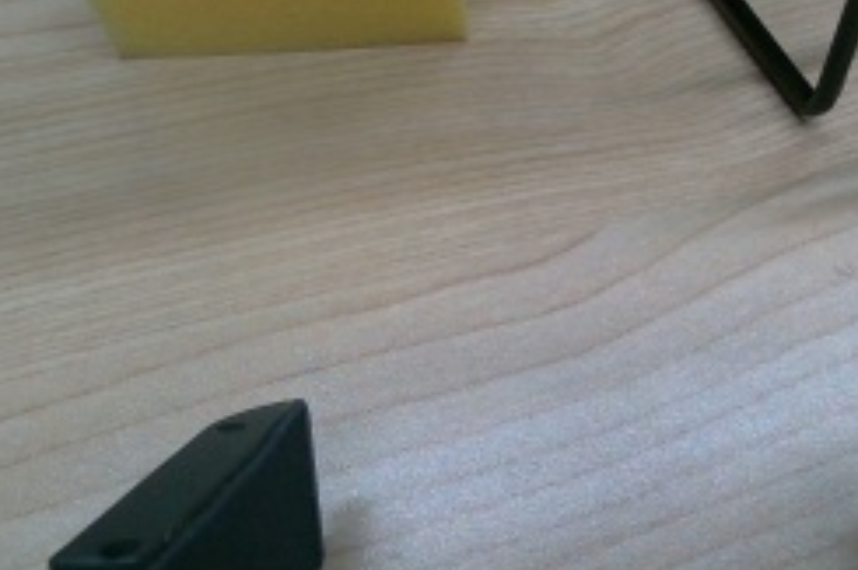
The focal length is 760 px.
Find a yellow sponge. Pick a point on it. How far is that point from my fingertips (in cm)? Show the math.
Where the fingertips would meet: at (612, 446), depth ~ 11.2 cm
Yellow sponge: at (169, 19), depth ~ 14.0 cm
Ahead = object depth - fingertip depth = 14.0 - 11.2 = 2.8 cm
Right of the fingertips ~ -7.9 cm
Down from the fingertips ~ -7.8 cm
Straight-line distance = sqrt(ahead**2 + right**2 + down**2) = sqrt(2.8**2 + (-7.9)**2 + (-7.8)**2) = 11.4 cm
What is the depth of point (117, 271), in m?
0.121
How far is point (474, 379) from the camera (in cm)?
11.2
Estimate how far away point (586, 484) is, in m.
0.105
